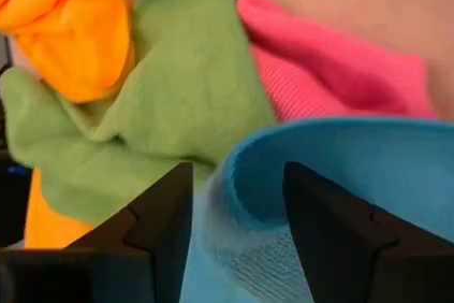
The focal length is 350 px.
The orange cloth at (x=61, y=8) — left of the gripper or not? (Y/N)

Y

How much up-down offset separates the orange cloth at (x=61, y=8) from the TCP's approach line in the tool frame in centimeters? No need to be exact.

Up: 4 centimeters

